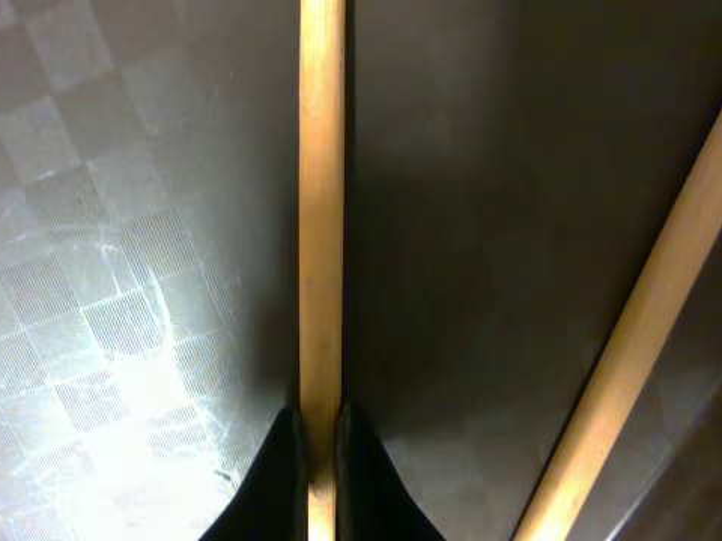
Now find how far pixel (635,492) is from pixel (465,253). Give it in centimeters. 6.1 centimetres
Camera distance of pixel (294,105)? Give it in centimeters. 8.3 centimetres
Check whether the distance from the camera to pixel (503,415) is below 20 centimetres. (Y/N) Y
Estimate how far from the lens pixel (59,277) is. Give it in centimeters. 8.6 centimetres
